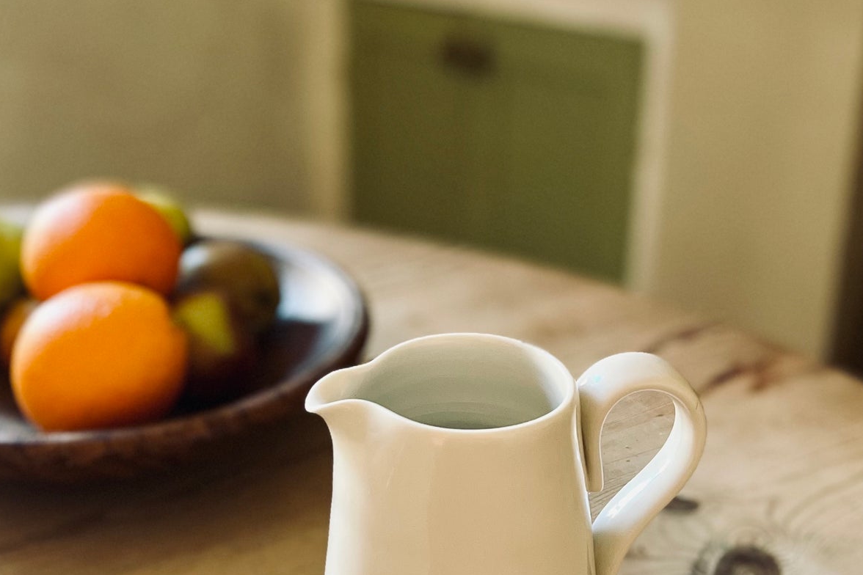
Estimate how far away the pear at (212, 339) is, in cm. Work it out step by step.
Endpoints: (205, 290), (224, 396)
Actual span: about 6.8 cm
Span in the image = sqrt((224 - 205)^2 + (396 - 290)^2) = 108 px
Focal length: about 1120 px
Distance from the camera = focal length * actual span / span in the image = 1120 * 6.8 / 108 = 70.5 cm
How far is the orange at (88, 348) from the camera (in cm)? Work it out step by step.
Endpoints: (11, 357), (188, 357)
Actual span: about 10.2 cm
Span in the image = 188 - 11 = 177 px
Distance from the camera = focal length * actual span / span in the image = 1120 * 10.2 / 177 = 64.5 cm
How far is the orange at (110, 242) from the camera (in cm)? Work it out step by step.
Endpoints: (21, 244), (180, 244)
Actual span: about 10.3 cm
Span in the image = 180 - 21 = 159 px
Distance from the camera = focal length * actual span / span in the image = 1120 * 10.3 / 159 = 72.6 cm
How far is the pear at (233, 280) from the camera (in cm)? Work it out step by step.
Endpoints: (183, 253), (279, 303)
Actual span: about 7.3 cm
Span in the image = sqrt((279 - 183)^2 + (303 - 253)^2) = 108 px
Distance from the camera = focal length * actual span / span in the image = 1120 * 7.3 / 108 = 75.7 cm
